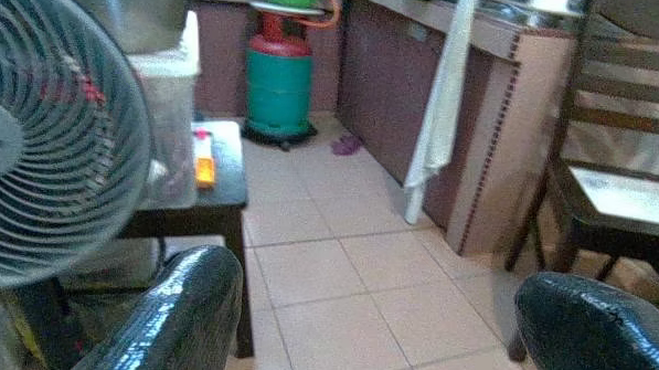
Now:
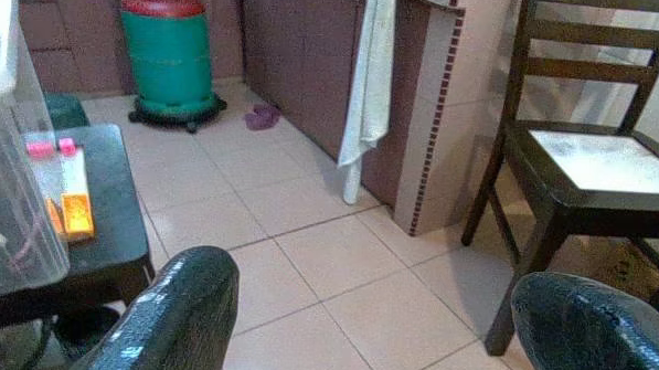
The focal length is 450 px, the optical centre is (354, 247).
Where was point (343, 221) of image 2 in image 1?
[401, 235]
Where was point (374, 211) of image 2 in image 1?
[430, 231]
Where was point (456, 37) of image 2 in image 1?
[512, 84]
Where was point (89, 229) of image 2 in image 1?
[211, 181]
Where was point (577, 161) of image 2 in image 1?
[606, 194]
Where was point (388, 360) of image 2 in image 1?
[417, 346]
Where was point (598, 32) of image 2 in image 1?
[643, 90]
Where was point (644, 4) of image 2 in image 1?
out of view
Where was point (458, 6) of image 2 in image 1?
[516, 59]
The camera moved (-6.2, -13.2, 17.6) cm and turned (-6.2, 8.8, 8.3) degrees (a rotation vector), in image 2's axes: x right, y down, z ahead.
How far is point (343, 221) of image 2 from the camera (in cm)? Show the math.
Same point in image 1: (401, 235)
Lens distortion: small
Without the rotation = (401, 235) rotated by (6.2, -8.8, -8.3) degrees = (326, 184)
Parallax in y = 184 - 221 = -37 px
Pixels from centre = 184 - 247 = -63 px
Depth = (focal length × move down - pixels from centre × move ahead) / parallax = (450 × (-13.2) - (-63) × 17.6) / (-37) = (-5940 - (-1108.8)) / (-37) = -4831.2 / (-37) = 130.6 cm
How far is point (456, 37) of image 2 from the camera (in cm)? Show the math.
Same point in image 1: (512, 84)
Lens distortion: small
Without the rotation = (512, 84) rotated by (6.2, -8.8, -8.3) degrees = (415, 17)
Parallax in x = 415 - 456 = -41 px
Pixels from centre = 415 - 354 = 61 px
Depth = (focal length × move right - pixels from centre × move ahead) / parallax = (450 × (-6.2) - 61 × 17.6) / (-41) = (-2790 - 1073.6) / (-41) = -3863.6 / (-41) = 94.2 cm
